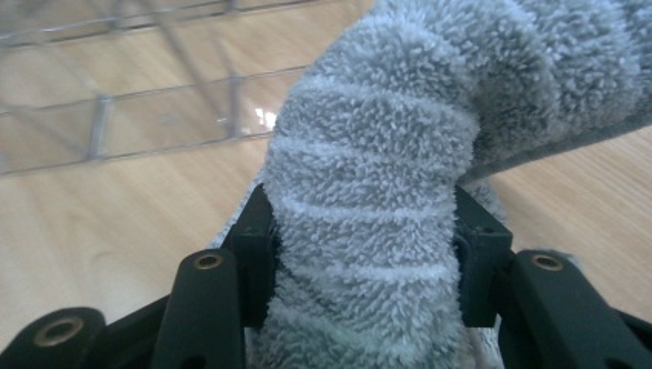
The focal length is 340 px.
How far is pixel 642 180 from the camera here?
155 mm

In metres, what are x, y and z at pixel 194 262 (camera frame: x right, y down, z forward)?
(-0.026, 0.016, 0.067)

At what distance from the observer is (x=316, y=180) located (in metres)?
0.07

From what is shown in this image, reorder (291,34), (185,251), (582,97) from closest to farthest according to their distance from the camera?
1. (582,97)
2. (185,251)
3. (291,34)

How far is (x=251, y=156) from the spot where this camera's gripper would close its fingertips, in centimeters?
8.2

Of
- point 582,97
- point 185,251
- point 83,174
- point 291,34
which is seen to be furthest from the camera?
point 291,34

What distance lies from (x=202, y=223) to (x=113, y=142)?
0.08 m

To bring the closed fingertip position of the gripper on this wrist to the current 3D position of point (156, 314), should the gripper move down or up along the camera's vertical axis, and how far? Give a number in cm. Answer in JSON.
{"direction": "down", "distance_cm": 1.8}

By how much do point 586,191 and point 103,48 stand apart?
0.29 metres

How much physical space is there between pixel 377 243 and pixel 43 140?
21.4 cm

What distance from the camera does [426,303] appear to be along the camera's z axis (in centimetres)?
6.7

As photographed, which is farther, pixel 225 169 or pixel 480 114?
pixel 225 169

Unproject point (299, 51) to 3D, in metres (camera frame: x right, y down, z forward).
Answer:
(-0.016, -0.080, 0.202)

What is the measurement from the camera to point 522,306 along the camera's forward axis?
0.200ft

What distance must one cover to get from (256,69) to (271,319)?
0.529 feet

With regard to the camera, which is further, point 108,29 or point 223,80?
point 108,29

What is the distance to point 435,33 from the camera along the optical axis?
0.224 ft

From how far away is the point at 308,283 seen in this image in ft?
0.24

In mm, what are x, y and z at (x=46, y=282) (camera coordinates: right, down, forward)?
(-132, 47, 158)

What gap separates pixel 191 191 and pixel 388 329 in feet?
0.44

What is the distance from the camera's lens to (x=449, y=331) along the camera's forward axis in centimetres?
6.9

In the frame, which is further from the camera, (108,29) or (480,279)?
(108,29)

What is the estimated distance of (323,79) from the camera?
0.07 m

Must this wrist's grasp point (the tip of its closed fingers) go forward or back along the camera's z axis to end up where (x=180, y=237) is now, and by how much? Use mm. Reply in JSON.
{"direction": "forward", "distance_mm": 49}

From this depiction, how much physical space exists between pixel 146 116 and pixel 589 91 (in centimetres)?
20.1

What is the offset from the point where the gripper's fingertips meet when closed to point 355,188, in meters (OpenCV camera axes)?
(-0.002, -0.006, -0.041)

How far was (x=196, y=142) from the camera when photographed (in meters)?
0.18
